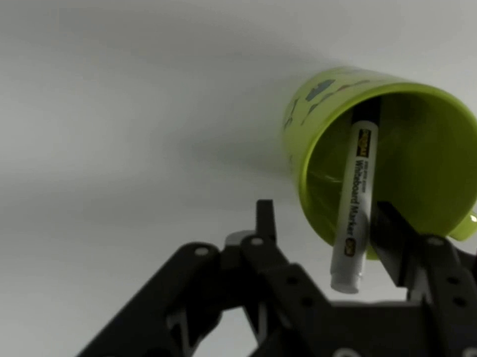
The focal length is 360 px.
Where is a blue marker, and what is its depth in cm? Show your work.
Location: (356, 198)
Opposite edges: (341, 193), (372, 197)
Apparent size = sqrt((372 - 341)**2 + (197 - 193)**2) = 31 px
Actual size ~ 1.4 cm
Depth = focal length * actual size / apparent size = 360 * 1.4 / 31 = 16.3 cm
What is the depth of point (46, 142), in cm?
24.6
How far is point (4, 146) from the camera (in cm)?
24.6
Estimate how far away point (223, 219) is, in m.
0.273
